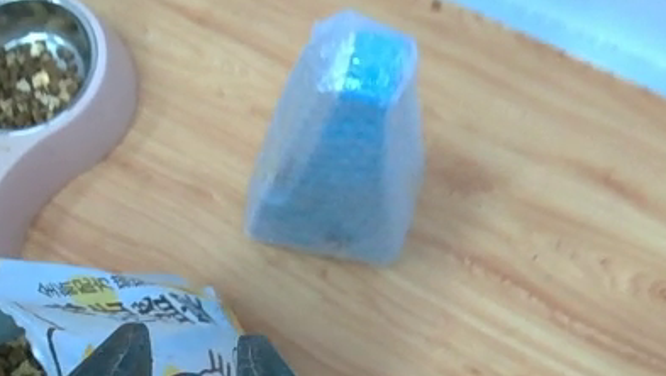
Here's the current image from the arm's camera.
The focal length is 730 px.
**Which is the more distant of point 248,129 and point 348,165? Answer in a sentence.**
When point 248,129 and point 348,165 are compared by camera distance, the farther is point 248,129.

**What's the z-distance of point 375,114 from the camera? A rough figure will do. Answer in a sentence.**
Point 375,114 is at a depth of 374 millimetres.

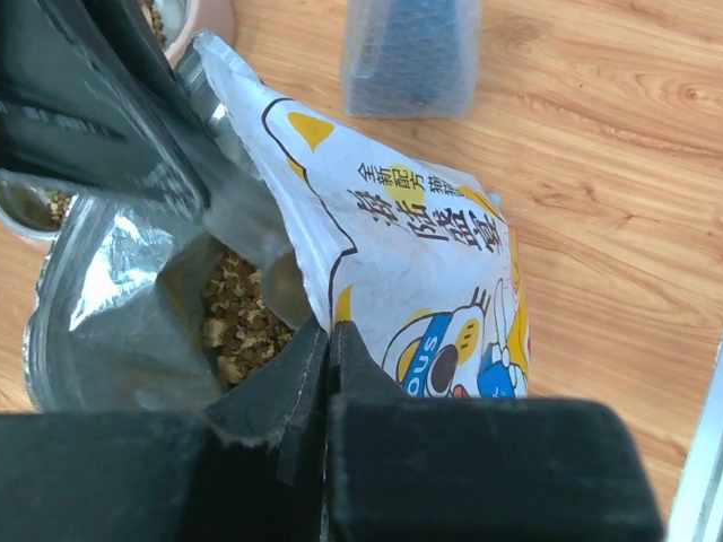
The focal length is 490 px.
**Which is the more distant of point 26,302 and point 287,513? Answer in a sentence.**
When point 26,302 and point 287,513 are compared by camera distance, the farther is point 26,302.

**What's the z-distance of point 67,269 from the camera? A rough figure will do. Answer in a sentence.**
Point 67,269 is at a depth of 209 millimetres.

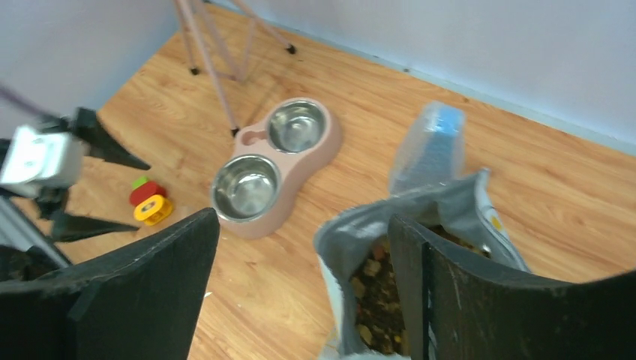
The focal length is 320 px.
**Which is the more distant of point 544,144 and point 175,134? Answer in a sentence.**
When point 544,144 and point 175,134 are compared by camera distance, the farther is point 175,134.

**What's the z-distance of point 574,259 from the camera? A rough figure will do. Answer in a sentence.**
Point 574,259 is at a depth of 487 millimetres.

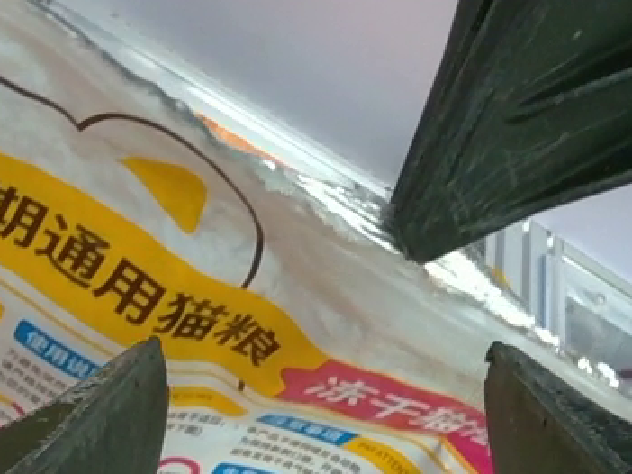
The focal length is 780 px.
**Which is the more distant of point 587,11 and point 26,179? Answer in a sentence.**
When point 587,11 and point 26,179 are compared by camera distance, the farther is point 26,179.

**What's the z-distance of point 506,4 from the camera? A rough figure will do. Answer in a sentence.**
Point 506,4 is at a depth of 152 millimetres.

